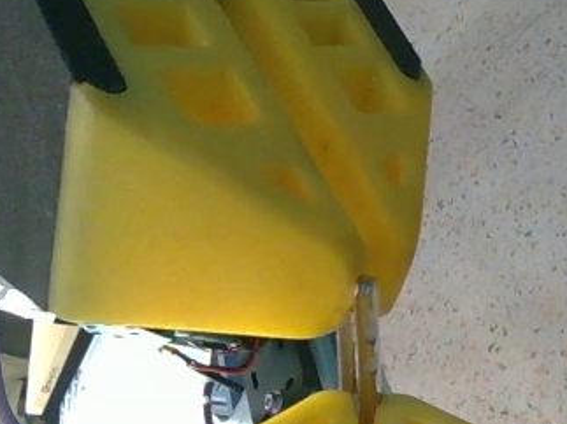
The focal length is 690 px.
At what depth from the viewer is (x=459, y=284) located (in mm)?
336

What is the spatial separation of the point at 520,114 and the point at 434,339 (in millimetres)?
120

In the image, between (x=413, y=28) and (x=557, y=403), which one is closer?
(x=557, y=403)

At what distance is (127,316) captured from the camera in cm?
9.0

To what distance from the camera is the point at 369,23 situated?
110 mm

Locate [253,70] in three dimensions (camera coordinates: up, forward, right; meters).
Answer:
(0.019, 0.090, -0.004)

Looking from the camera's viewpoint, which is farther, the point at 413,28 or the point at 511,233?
the point at 413,28

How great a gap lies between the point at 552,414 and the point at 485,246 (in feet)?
0.284

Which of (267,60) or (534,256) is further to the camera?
(534,256)

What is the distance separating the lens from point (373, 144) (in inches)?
3.70

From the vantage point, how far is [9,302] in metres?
0.429

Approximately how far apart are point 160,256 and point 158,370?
0.656 metres

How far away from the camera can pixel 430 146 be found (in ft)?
1.261

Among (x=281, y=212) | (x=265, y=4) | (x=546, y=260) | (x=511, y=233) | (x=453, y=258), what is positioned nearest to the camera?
(x=281, y=212)

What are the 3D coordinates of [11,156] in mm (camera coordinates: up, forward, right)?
(7, 95, -36)

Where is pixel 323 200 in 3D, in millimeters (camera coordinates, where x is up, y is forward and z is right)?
(1, 83, 5)

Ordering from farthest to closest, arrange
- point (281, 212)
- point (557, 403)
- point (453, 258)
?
point (453, 258), point (557, 403), point (281, 212)

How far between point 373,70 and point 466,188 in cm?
25.7

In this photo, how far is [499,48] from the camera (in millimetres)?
349

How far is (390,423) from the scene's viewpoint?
0.081 meters

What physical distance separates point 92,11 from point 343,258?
0.138ft

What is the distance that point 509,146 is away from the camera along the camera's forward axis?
0.325 m

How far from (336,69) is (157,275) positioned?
3.9 centimetres
